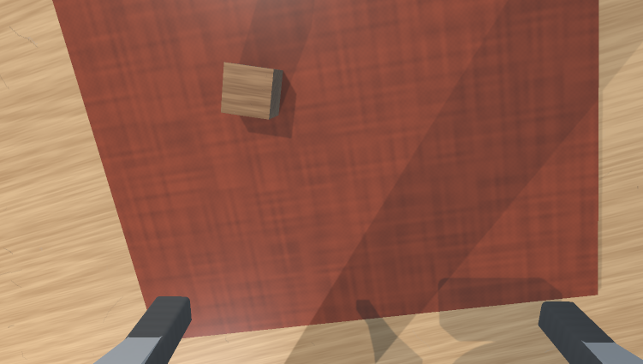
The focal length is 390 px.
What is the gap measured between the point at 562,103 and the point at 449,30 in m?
0.076

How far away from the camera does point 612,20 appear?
0.671 ft

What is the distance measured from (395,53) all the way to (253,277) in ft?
0.546

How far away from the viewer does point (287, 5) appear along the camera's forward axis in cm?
21.6

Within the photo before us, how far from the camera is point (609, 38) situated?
20.7 cm

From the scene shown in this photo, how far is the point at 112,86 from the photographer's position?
237 millimetres

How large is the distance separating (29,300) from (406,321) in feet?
0.864

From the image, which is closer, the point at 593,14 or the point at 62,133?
the point at 593,14

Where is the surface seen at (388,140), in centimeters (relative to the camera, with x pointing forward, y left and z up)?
(23.0, -4.0, 2.5)

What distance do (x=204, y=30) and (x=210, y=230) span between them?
0.121 m

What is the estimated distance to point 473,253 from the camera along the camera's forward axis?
243mm

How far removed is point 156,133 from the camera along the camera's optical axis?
0.793 ft

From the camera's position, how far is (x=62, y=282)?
0.911ft

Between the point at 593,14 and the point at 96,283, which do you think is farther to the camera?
the point at 96,283

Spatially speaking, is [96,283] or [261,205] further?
[96,283]

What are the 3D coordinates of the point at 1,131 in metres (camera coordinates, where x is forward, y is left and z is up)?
(0.253, 0.201, 0.032)

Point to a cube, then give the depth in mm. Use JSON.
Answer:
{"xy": [251, 91], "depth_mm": 204}

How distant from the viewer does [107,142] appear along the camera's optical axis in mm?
246
